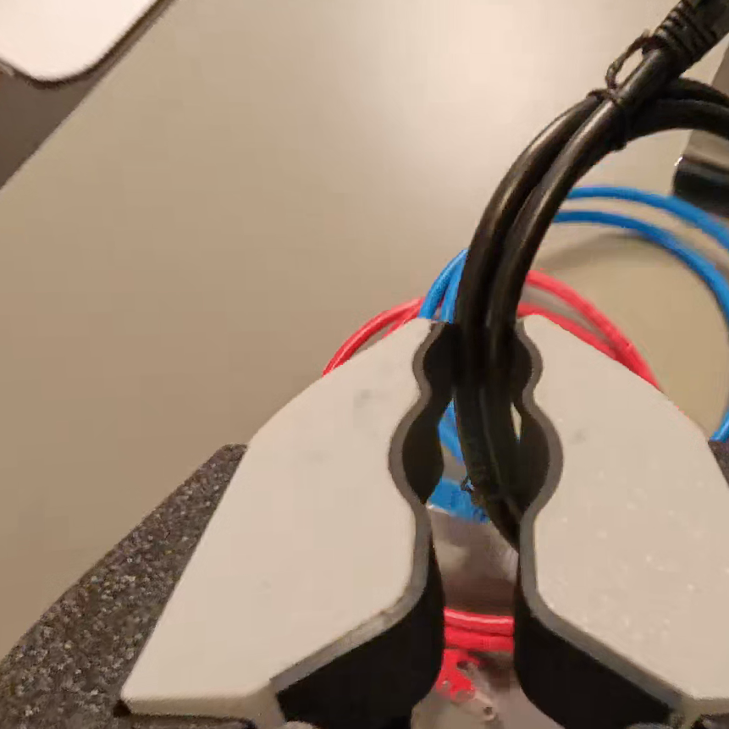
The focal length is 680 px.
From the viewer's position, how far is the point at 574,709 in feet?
0.223

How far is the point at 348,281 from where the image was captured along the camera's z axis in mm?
313

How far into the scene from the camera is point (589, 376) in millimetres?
103

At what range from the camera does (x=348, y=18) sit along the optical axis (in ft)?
1.194

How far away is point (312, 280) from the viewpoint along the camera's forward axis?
1.040 feet

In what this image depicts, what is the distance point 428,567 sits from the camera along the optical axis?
0.076 meters

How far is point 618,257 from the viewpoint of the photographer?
0.284 m

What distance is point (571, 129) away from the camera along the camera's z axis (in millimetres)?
131

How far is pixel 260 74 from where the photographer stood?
0.365 m
